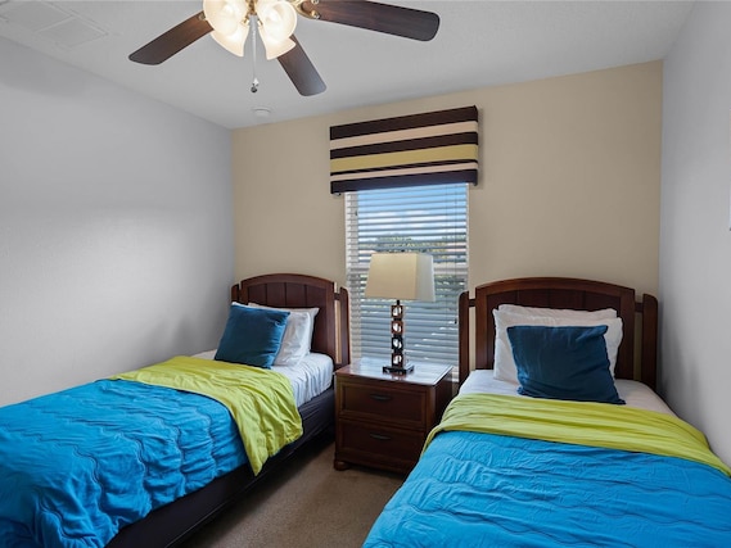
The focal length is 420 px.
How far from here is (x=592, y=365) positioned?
2.01 meters

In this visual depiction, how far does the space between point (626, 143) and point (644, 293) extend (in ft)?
2.92

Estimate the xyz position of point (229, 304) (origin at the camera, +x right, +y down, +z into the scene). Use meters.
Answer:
(-1.17, 0.27, 3.71)

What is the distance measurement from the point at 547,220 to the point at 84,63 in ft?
9.58

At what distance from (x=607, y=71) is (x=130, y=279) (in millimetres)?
3290

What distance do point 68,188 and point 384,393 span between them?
7.28ft

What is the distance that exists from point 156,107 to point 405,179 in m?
1.83

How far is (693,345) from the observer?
189 cm

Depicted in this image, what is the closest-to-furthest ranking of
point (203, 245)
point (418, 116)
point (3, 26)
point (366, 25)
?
point (366, 25) < point (3, 26) < point (418, 116) < point (203, 245)

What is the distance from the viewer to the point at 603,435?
1591 millimetres

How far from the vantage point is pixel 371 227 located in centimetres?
322

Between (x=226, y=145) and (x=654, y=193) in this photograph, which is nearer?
(x=654, y=193)

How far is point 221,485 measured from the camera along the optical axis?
2.10 meters

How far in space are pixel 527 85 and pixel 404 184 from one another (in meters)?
1.00

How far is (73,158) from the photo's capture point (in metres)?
2.55

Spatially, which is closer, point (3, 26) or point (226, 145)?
point (3, 26)

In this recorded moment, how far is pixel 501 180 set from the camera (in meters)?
2.76

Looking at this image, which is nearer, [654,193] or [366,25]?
[366,25]

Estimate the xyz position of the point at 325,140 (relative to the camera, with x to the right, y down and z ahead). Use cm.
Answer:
(-31, -104, 329)

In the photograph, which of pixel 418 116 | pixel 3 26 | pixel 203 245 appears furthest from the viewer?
pixel 203 245

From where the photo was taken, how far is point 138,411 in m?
2.04

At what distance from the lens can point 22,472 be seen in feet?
4.91

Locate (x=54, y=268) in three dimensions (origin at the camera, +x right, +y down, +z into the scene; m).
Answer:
(-1.77, -0.03, 2.48)
